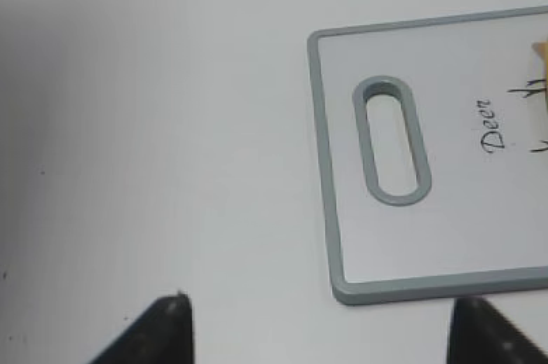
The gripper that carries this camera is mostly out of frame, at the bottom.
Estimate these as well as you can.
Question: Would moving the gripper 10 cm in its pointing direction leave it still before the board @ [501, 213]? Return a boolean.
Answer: true

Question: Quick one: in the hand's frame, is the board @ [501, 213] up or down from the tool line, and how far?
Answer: down: 9.5 cm

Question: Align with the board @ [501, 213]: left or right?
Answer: right

